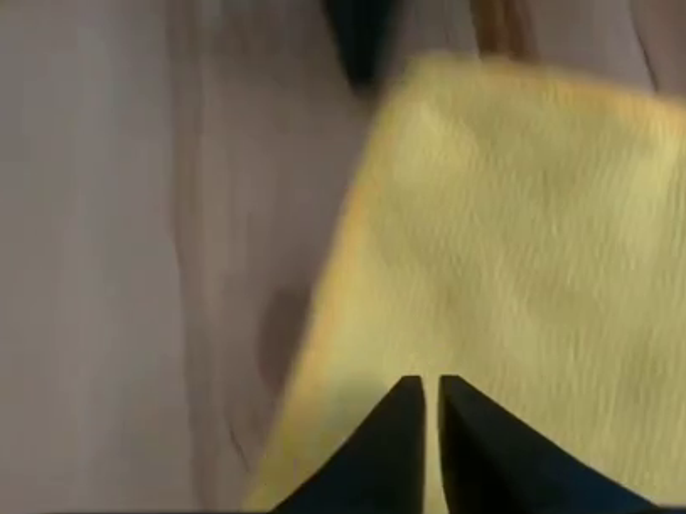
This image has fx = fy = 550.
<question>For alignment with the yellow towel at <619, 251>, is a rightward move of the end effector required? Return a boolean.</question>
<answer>True</answer>
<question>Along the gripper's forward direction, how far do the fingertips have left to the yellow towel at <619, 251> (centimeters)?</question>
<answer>4.1 cm or so.</answer>
